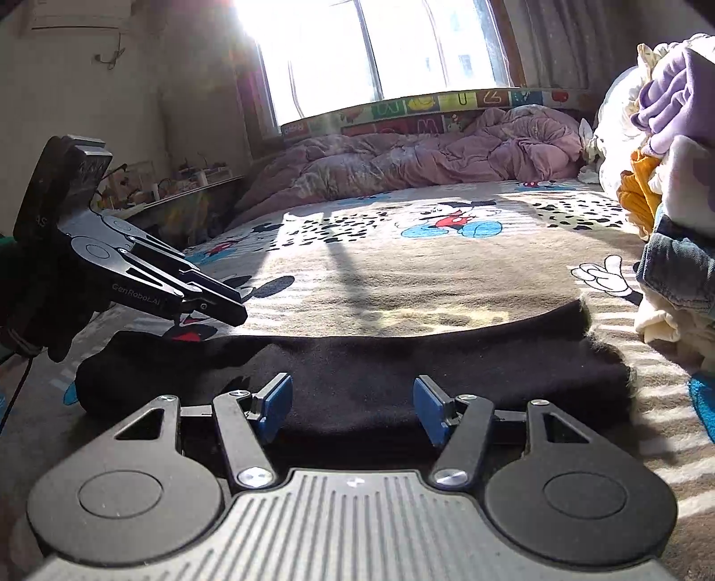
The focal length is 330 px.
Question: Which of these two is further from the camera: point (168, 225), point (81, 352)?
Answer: Point (168, 225).

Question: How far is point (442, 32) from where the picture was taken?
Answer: 121.7 cm.

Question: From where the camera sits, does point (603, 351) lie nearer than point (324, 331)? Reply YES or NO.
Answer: YES.

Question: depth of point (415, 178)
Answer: 120.1 cm.

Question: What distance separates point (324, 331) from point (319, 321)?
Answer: 2.3 cm.

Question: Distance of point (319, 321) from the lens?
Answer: 33.3 cm.

